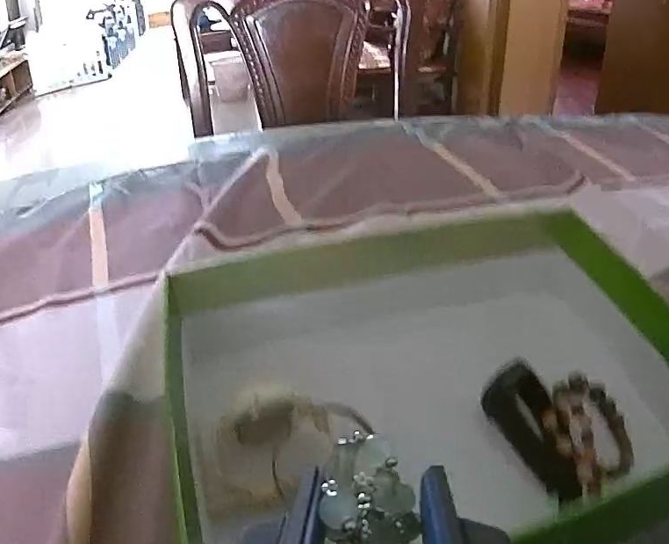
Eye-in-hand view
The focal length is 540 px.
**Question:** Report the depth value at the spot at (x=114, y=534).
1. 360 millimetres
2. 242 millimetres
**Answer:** 2

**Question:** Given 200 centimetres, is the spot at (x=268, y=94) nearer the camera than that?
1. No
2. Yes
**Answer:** 2

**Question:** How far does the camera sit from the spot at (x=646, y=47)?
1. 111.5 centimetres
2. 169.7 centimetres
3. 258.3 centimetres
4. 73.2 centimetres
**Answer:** 3

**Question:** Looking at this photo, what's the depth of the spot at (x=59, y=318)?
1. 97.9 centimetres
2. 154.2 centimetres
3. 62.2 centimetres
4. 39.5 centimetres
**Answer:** 4

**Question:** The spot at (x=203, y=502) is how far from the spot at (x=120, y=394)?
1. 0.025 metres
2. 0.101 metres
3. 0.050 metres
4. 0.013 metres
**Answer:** 2

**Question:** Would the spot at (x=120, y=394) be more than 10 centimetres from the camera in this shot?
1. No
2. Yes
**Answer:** 2

